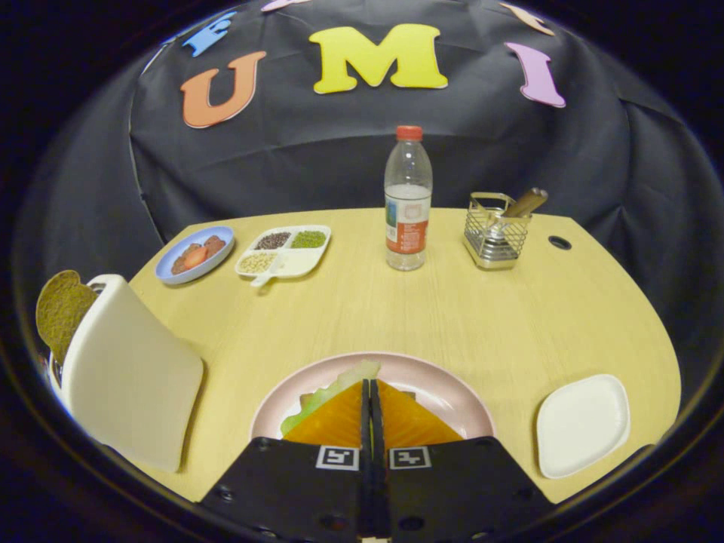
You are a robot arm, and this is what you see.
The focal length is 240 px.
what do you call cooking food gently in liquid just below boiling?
simmering

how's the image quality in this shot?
it's fairly bright but a bit soft, with fisheye distortion and dark corners.

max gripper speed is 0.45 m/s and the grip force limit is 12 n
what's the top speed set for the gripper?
the gripper's top speed is set to 0.45 m/s.

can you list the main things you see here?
table, bottle, plates, food, wire basket, foam letters, gripper

How far is the spot at pixel 530,361 from where the picture was taken, in millimeters? Roughly is fine. Digits only.
209

camera to the spot at pixel 363,251 distance pls
In millimeters, please. Roughly is fine. Digits only.
431

Estimate depth: the pink plate at pixel 449,393. In millimeters, please. Roughly is fine. Digits only.
177

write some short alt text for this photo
a gripper reaches over a plate on a light wood table, with a bottle, small dishes and colourful letters behind.

